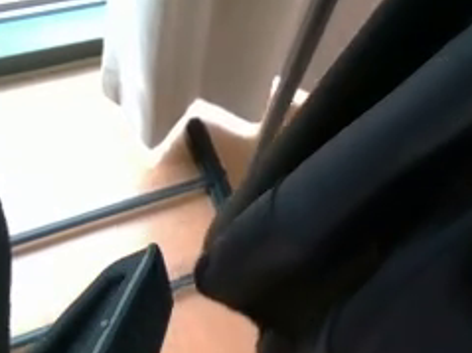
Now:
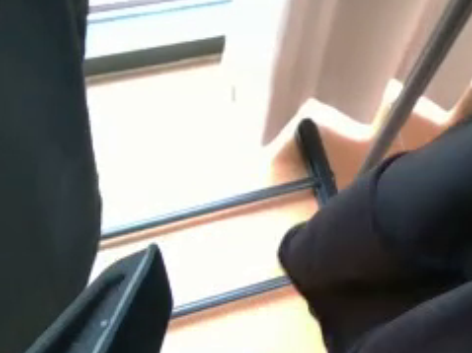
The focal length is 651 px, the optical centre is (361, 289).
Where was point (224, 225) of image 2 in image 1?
[122, 229]
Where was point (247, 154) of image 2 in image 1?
[136, 157]
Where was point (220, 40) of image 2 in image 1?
[97, 43]
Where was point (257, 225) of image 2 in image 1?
[160, 227]
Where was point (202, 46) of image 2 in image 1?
[78, 49]
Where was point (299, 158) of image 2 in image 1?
[189, 158]
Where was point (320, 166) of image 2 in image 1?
[211, 165]
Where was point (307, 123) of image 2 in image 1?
[195, 122]
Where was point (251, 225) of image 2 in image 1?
[153, 227]
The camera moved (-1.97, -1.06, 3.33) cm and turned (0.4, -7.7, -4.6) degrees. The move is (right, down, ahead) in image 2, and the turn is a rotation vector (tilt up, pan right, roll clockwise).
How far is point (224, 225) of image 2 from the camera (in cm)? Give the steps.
Same point in image 1: (122, 229)
Lens distortion: small
With the camera's turn undone = (122, 229) rotated by (-0.4, 7.7, 4.6) degrees = (222, 221)
Disparity in y = 221 - 225 = -4 px, too small to triangulate
Estimated depth: about 114.9 cm
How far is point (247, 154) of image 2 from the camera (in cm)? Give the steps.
Same point in image 1: (136, 157)
Lens distortion: small
With the camera's turn undone = (136, 157) rotated by (-0.4, 7.7, 4.6) degrees = (241, 153)
Disparity in x = 241 - 247 = -6 px, too small to triangulate
Estimated depth: about 119.2 cm
